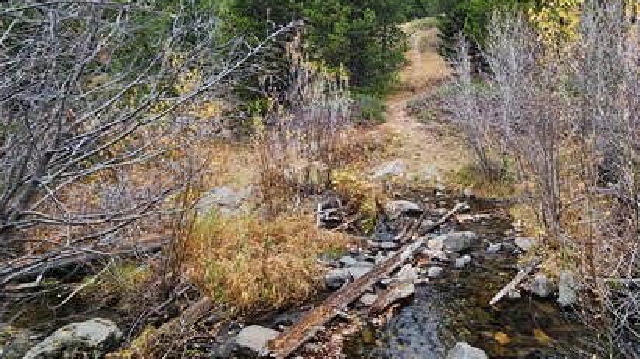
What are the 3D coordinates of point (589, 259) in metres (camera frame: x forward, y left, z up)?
(3.33, -1.89, -0.57)

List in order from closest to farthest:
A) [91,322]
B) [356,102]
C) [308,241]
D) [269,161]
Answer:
[91,322] < [308,241] < [269,161] < [356,102]

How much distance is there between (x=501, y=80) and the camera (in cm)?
821

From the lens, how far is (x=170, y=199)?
19.7ft

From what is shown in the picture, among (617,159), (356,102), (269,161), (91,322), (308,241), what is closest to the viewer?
(617,159)

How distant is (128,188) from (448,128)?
374 inches

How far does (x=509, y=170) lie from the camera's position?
9408 millimetres

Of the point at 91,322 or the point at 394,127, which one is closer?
the point at 91,322

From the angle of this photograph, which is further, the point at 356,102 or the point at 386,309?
the point at 356,102

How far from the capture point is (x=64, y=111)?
114 inches

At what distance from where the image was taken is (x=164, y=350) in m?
5.04

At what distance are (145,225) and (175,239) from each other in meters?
1.07

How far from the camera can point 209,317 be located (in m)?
5.54

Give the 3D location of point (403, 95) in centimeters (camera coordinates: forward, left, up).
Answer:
(1811, -313, 308)

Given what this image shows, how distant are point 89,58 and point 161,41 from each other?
75 centimetres

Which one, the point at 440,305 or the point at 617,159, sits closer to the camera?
the point at 617,159

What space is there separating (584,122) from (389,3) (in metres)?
10.9

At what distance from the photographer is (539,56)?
7.15m

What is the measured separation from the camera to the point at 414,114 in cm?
1572

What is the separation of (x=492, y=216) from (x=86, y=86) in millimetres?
6592

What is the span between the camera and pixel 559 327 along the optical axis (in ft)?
16.2

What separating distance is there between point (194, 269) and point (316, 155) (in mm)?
3274

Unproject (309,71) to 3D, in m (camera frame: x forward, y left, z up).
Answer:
(9.25, 0.12, 1.99)
